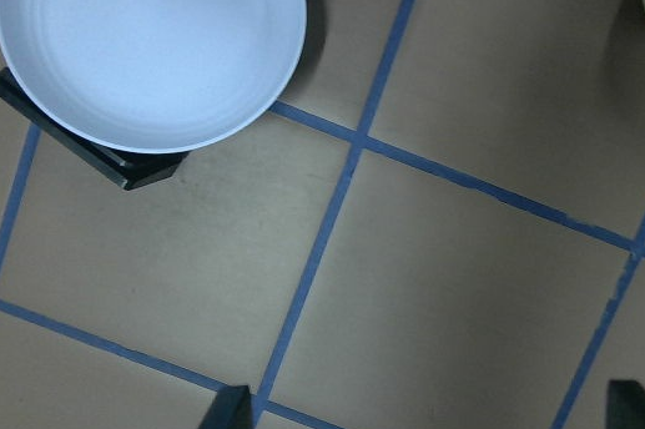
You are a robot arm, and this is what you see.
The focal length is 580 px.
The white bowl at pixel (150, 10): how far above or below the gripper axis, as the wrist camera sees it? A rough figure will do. Up by 16 cm.
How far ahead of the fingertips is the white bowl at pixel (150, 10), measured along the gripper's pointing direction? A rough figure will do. About 28 cm.
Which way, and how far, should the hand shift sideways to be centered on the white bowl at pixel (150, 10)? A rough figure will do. Left by 18 cm.
